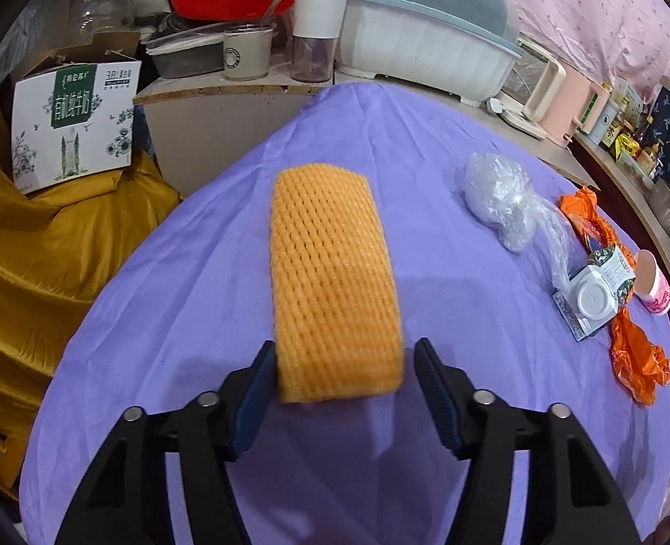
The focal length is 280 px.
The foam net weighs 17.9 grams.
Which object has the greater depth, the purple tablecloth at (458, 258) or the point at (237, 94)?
the point at (237, 94)
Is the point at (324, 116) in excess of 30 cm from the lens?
no
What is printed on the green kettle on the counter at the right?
The kettle is pink, not green
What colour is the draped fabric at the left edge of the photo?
The draped fabric is mustard yellow.
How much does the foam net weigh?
The foam net weighs 17.9 grams.
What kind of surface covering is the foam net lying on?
A purple cloth
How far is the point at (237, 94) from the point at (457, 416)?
48.8 cm
